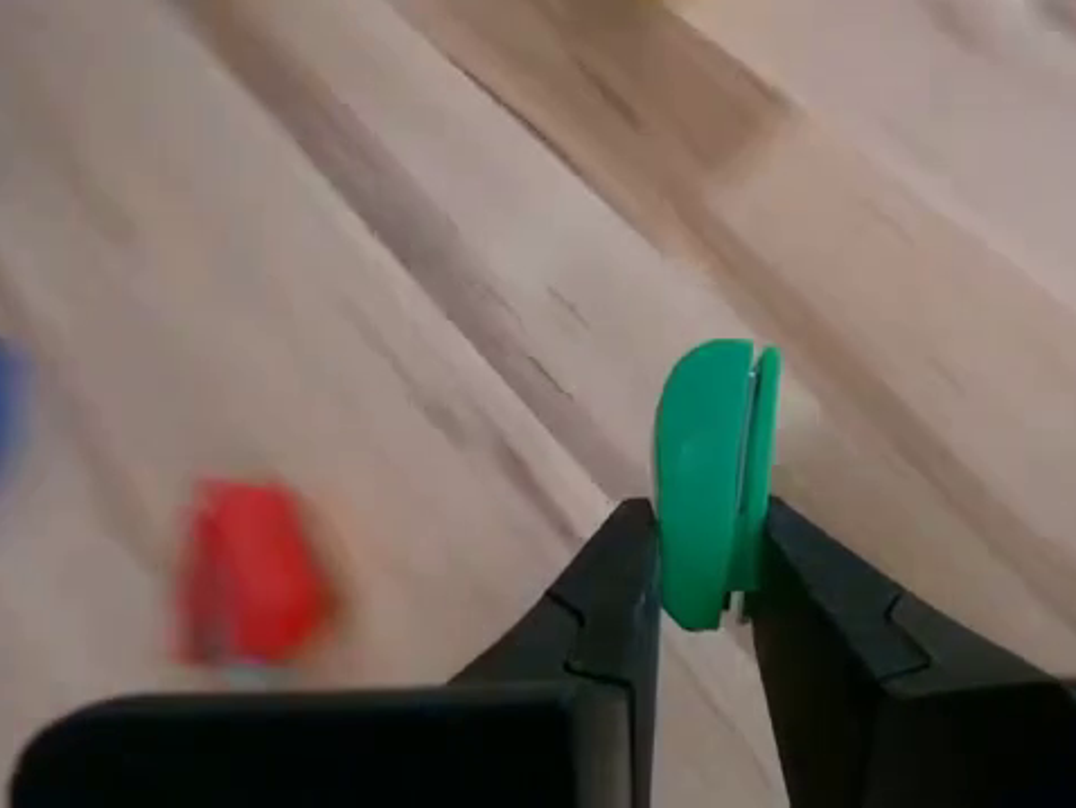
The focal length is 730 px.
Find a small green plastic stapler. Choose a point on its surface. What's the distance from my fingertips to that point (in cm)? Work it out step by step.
Where the fingertips would meet: at (710, 527), depth ≈ 10.9 cm
Small green plastic stapler: at (709, 504), depth ≈ 9.7 cm
Forward = object depth − fingertip depth = 9.7 − 10.9 = -1.2 cm
Right of the fingertips ≈ -0.1 cm
Down from the fingertips ≈ -0.5 cm
Straight-line distance = √(forward² + right² + down²) = √((-1.2)² + (-0.1)² + (-0.5)²) = 1.3 cm
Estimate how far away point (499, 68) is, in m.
0.182
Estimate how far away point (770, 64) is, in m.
0.162
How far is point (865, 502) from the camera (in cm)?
13.8
